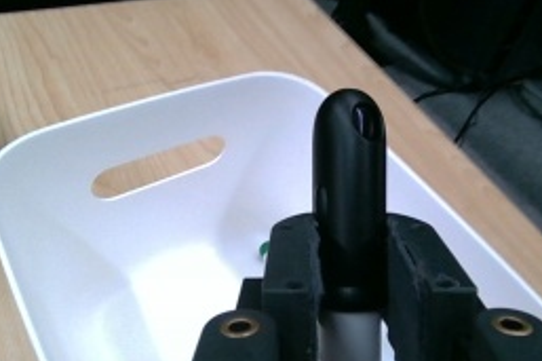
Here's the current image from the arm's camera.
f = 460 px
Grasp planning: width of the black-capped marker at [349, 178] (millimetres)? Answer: 15 millimetres
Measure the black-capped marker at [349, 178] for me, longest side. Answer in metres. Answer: 0.048 metres
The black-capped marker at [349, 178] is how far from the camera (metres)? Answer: 0.097 metres
